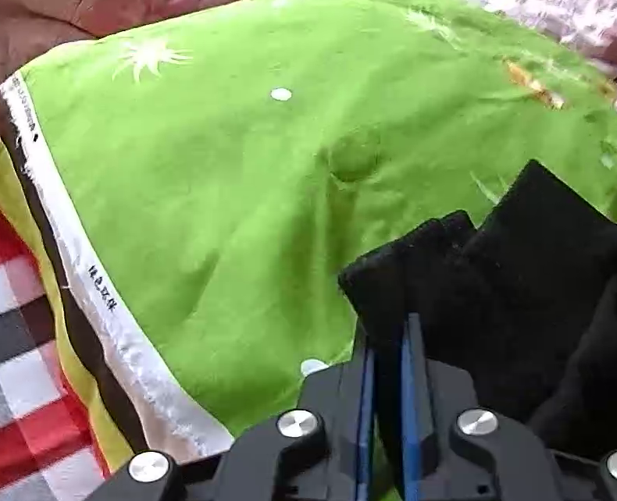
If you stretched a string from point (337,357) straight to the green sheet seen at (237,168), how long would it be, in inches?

3.7 inches

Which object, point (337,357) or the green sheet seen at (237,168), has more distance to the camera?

The green sheet seen at (237,168)

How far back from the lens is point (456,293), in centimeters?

15.2 centimeters

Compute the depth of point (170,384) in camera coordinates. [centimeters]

17.0 centimeters

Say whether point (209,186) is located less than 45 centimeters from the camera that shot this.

Yes

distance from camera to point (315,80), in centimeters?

25.7 centimeters

